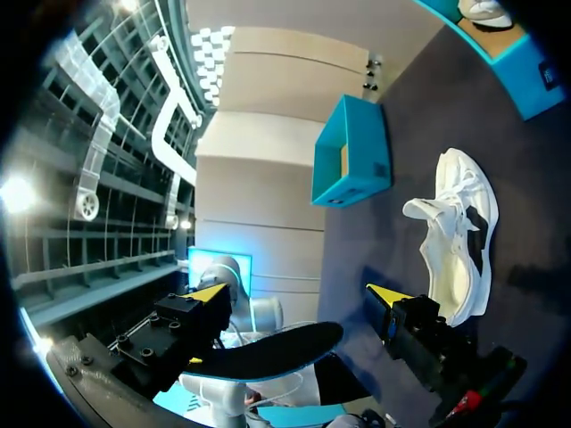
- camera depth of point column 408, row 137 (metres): 0.4
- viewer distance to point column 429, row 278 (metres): 0.3
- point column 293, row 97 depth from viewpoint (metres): 1.9
